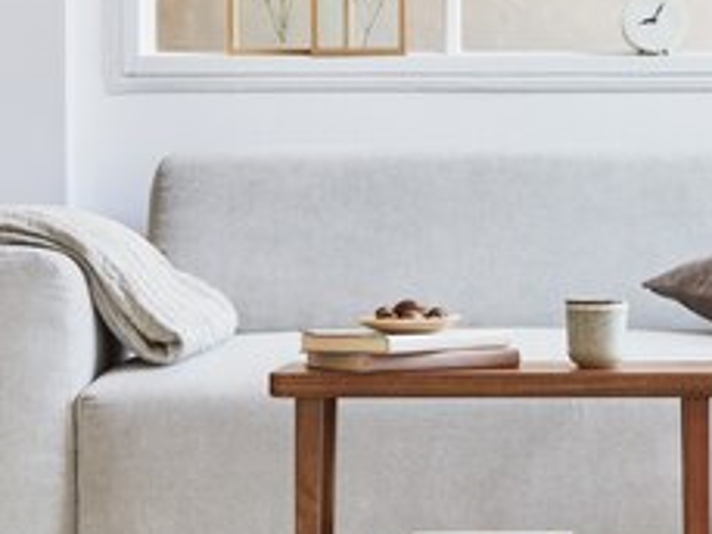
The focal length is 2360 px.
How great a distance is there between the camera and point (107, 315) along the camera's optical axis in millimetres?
3541

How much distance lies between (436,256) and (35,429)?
879 mm

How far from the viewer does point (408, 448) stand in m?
3.43

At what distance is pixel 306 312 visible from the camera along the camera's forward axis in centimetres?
406

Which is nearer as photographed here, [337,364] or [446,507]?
[337,364]

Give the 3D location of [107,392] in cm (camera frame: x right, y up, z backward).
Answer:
(-36, -18, -345)

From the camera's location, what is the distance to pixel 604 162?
409cm

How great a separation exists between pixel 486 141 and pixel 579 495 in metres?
1.16

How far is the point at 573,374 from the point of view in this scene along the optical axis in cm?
279

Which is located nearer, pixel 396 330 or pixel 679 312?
pixel 396 330

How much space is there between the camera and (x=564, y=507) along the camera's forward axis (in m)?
3.39

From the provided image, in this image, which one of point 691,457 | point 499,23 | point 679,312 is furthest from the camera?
point 499,23

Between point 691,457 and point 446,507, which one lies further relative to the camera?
point 446,507

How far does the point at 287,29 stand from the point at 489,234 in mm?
695

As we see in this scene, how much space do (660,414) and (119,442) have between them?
78 centimetres

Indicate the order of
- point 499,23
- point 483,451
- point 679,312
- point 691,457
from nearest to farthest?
point 691,457 < point 483,451 < point 679,312 < point 499,23

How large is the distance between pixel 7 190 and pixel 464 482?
1.36 meters

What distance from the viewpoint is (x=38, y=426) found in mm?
3454

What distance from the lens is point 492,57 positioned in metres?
4.39

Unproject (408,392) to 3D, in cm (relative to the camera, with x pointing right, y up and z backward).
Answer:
(6, -15, -279)

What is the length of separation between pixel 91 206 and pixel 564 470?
141cm

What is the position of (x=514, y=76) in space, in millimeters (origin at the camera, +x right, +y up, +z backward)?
(295, 357, -4394)

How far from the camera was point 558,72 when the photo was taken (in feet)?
14.4
